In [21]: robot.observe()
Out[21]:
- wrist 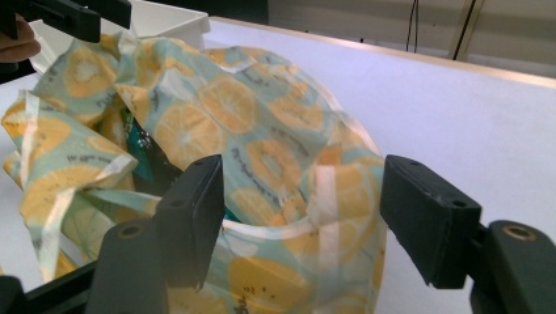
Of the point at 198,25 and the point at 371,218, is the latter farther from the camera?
No
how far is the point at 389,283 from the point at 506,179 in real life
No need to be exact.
6 in or so.
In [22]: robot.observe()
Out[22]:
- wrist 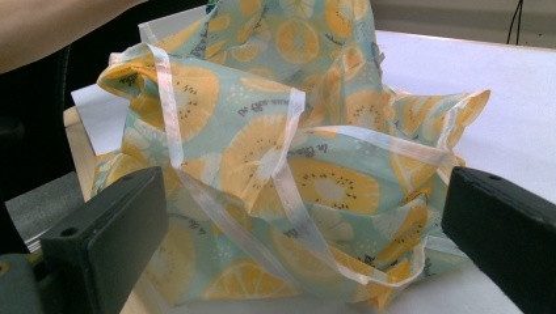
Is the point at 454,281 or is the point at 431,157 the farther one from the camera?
It's the point at 454,281.
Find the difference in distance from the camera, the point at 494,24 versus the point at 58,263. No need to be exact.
The gap is 46 in.
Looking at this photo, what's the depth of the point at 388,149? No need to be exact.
Looks like 5 in.
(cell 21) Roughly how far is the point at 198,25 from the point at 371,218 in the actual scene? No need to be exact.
It comes to 16 in.
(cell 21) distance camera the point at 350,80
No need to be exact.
About 15 in from the camera.
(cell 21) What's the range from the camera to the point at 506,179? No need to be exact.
That's 9 in.
